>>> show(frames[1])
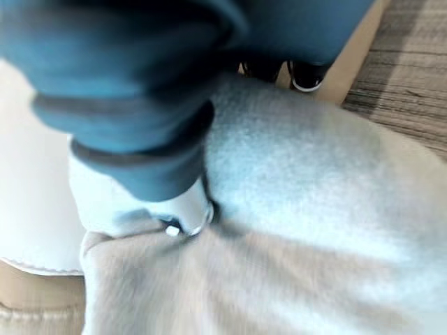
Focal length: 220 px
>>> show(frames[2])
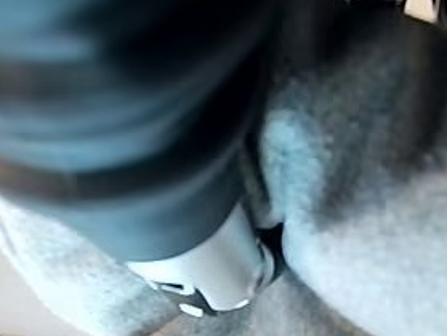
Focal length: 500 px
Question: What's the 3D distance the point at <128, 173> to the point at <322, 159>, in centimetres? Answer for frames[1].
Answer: In the real scene, the point at <128, 173> and the point at <322, 159> are separated by 7.7 cm, point to point.

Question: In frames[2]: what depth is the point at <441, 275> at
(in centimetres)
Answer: The depth at the point at <441, 275> is 8.2 cm.

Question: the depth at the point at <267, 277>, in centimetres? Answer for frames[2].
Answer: From the lens, the point at <267, 277> is about 10.4 cm away.

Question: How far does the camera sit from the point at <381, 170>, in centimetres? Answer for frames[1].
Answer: The depth of the point at <381, 170> is 9.3 cm.

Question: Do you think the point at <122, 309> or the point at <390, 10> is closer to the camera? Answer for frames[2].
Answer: In the depth comparison of the point at <122, 309> and the point at <390, 10>, the closer one is the point at <390, 10>.

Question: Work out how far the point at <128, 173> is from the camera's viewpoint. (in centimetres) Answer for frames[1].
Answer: In camera coordinates, the point at <128, 173> has a depth of 7.9 cm.

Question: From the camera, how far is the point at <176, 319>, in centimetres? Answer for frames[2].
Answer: Relative to the camera, the point at <176, 319> sits at a depth of 11.6 cm.

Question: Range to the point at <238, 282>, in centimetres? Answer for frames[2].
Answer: Seen from the camera, the point at <238, 282> lies at a depth of 10.1 cm.

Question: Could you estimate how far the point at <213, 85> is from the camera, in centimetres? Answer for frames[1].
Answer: The range from the camera to the point at <213, 85> is 7.5 cm.

